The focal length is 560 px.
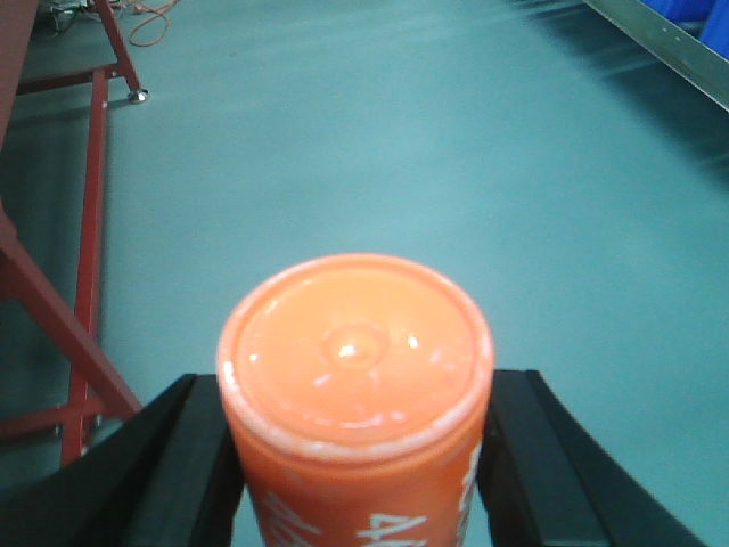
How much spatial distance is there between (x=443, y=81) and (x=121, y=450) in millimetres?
2086

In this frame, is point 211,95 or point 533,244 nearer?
point 533,244

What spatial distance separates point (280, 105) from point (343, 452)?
1.972 metres

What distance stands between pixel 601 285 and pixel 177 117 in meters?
1.439

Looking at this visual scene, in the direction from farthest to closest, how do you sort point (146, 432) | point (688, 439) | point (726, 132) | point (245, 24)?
point (245, 24)
point (726, 132)
point (688, 439)
point (146, 432)

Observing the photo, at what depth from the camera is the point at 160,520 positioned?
0.305 ft

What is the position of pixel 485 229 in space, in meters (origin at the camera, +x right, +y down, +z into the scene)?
(0.374, -0.050, 1.569)

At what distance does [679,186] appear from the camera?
5.477 ft

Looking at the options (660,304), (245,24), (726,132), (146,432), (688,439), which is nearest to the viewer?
(146,432)

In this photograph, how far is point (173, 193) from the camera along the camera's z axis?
1.693 m

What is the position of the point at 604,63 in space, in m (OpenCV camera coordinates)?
(0.933, -0.681, 2.097)

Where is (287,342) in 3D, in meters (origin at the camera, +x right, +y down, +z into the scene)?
(-0.013, 0.019, 0.115)

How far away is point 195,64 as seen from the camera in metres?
2.165

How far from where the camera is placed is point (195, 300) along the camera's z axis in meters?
1.430

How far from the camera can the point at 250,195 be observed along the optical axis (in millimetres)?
1681

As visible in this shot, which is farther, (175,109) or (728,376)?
(175,109)

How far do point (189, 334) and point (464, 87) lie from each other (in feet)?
4.256

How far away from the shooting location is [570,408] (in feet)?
3.703

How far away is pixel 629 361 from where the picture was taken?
1.291 m

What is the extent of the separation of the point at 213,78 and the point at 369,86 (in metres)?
0.582

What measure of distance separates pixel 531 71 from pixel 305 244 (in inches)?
45.09

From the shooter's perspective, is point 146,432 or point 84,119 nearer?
point 146,432

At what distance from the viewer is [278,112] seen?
6.407ft
